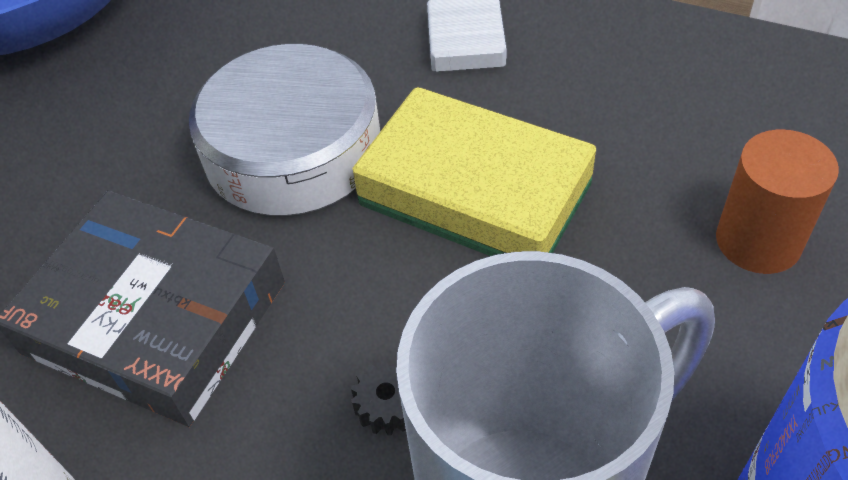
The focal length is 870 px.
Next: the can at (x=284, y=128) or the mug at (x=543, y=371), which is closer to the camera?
the mug
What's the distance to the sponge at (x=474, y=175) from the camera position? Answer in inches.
approx. 14.6 inches
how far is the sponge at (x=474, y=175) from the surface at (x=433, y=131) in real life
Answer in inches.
approx. 1.3 inches
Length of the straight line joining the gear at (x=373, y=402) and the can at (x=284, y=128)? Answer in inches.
approx. 5.1 inches
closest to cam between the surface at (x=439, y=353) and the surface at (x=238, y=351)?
the surface at (x=439, y=353)
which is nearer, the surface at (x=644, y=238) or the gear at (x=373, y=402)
the gear at (x=373, y=402)
